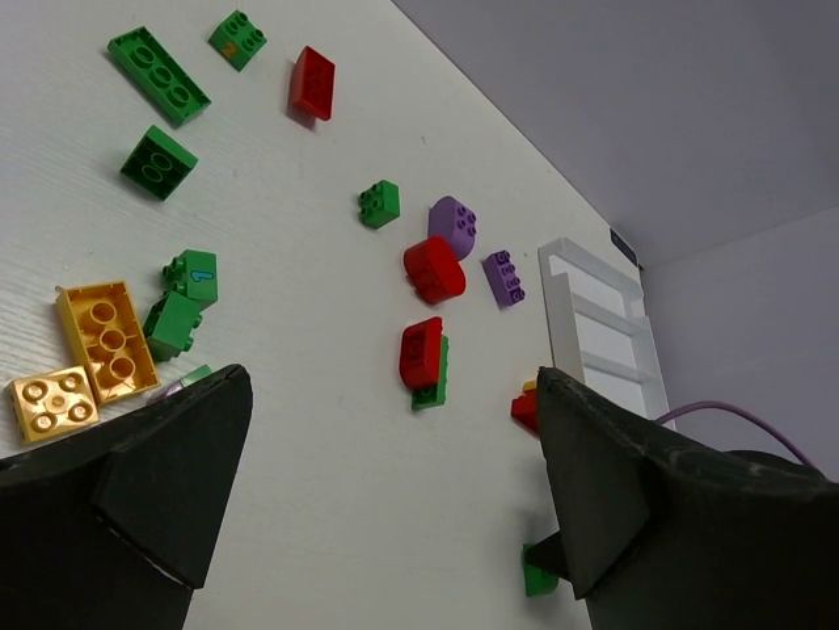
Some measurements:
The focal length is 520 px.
Estimate the rounded red plastic brick @ (438, 278)'s real width, not how big it looks in the image. (in centimeters)
Answer:
5.0 centimetres
Is it the rounded red plastic brick @ (438, 278) or the green brick @ (138, 53) that's farther from the camera?
Answer:
the rounded red plastic brick
